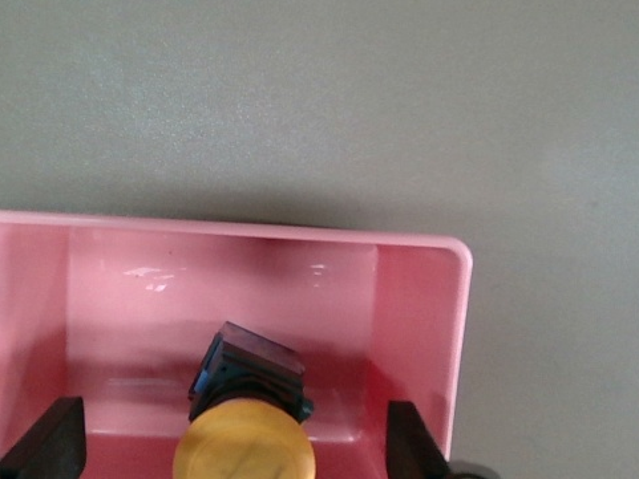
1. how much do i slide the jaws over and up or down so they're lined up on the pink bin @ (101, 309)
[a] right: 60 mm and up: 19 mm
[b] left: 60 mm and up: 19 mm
b
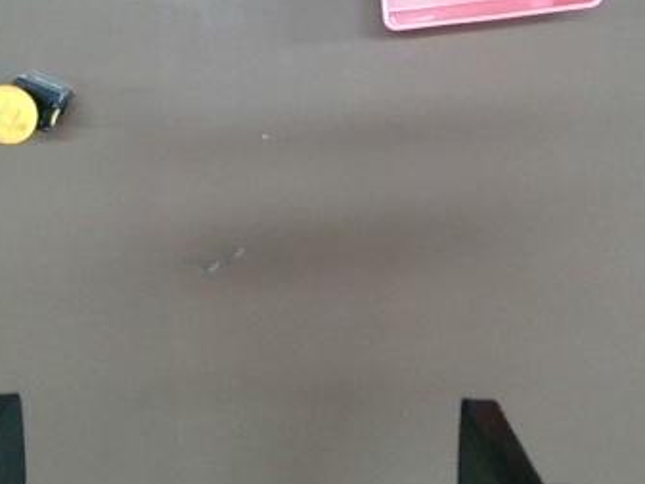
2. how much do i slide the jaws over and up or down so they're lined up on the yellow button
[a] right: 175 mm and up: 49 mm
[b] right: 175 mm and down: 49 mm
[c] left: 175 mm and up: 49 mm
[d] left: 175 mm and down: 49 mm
c
